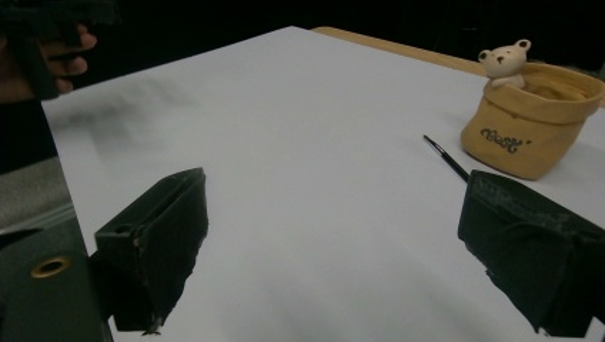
<question>State how much farther from the camera the point at x=511, y=47 is than the point at x=174, y=225. (Unit: cm) Round it. Say it as you would aloud.</question>
<answer>Seventeen centimetres.</answer>
<question>Depth of the point at x=257, y=134 from the viewer, in cm? Round it. Say it as you would aloud.</question>
<answer>Thirty-seven centimetres.</answer>
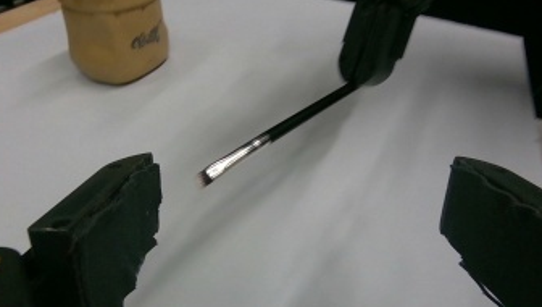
<question>State how much farther from the camera the point at x=121, y=5 is than the point at x=418, y=283. (Unit: cm) Round it. Say it as you would aloud.</question>
<answer>Nine centimetres.</answer>
<question>Depth of the point at x=86, y=121 from the viewer, in cm? Round it. Say it as you would aloud.</question>
<answer>Twenty-six centimetres.</answer>
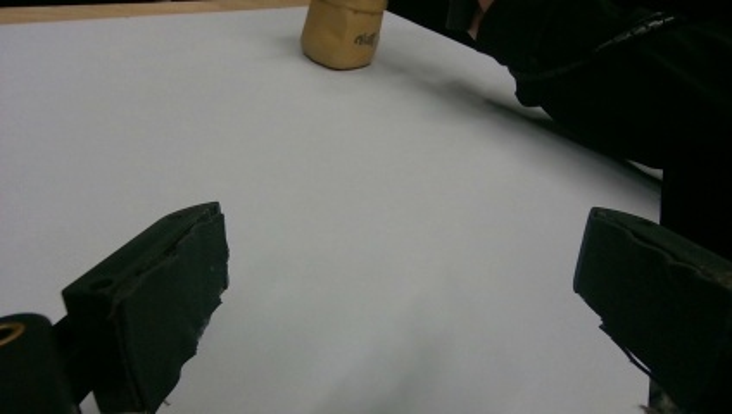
<question>State how much farther from the camera the point at x=618, y=92 is than the point at x=444, y=342. (Unit: cm) Round it. Say it as you would aloud.</question>
<answer>Sixteen centimetres.</answer>
<question>Depth of the point at x=154, y=161 from the viewer, in cm? Round it. Say it as you would aloud.</question>
<answer>Twenty-two centimetres.</answer>
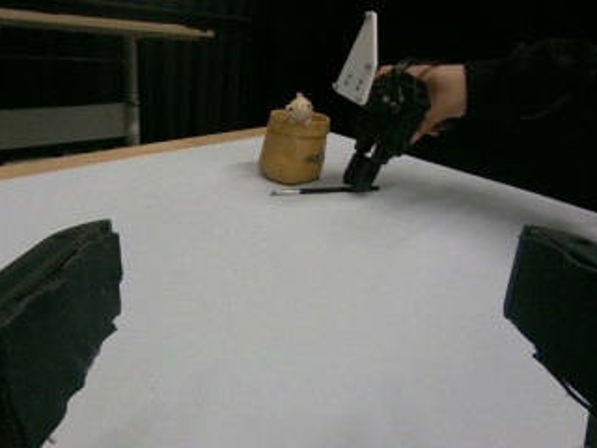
<question>State how much farther from the camera the point at x=347, y=260 is than the point at x=540, y=402. (Unit: cm) Round it. Say it as you would aloud.</question>
<answer>Eleven centimetres.</answer>
<question>Depth of the point at x=586, y=292 from the viewer, in cm? Round it. Say it as you would aloud.</question>
<answer>Seven centimetres.</answer>
